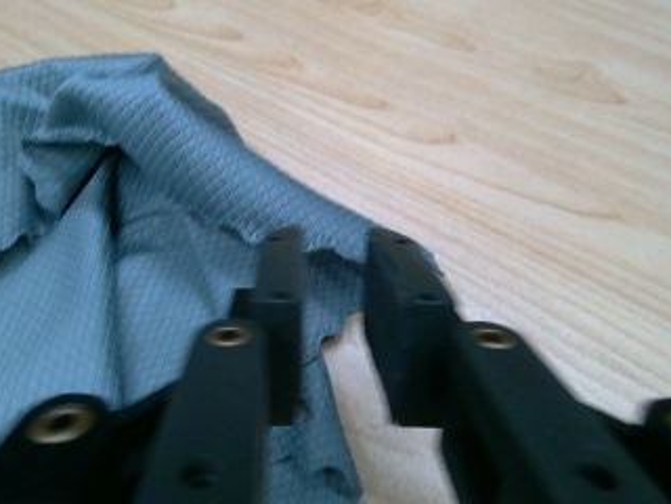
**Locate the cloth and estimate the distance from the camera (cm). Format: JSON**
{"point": [45, 261], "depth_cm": 13.5}

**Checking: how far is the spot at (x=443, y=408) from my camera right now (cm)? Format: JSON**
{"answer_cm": 7.6}

